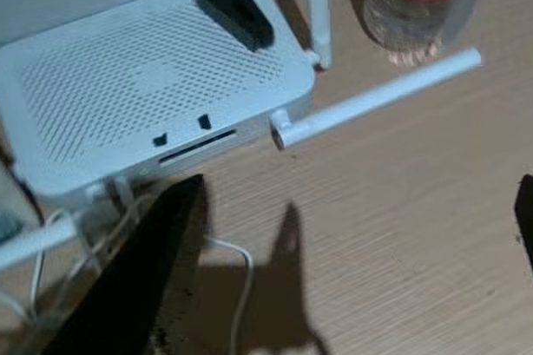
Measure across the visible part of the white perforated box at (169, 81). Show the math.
Real size ≈ 20.6 cm
Opposite edges: (7, 136), (295, 39)
Size in pixels = √((295 - 7)² + (136 - 39)²) = 304 px
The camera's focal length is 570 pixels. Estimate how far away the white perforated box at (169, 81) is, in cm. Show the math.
Distance from the camera = focal length × real size / size in pixels = 570 × 20.6 / 304 = 38.6 cm
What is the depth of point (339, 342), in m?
0.370
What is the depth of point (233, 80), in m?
0.396
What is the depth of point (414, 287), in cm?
38.5
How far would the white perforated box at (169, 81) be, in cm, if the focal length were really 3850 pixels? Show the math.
Distance from the camera = focal length × real size / size in pixels = 3850 × 20.6 / 304 = 260.9 cm
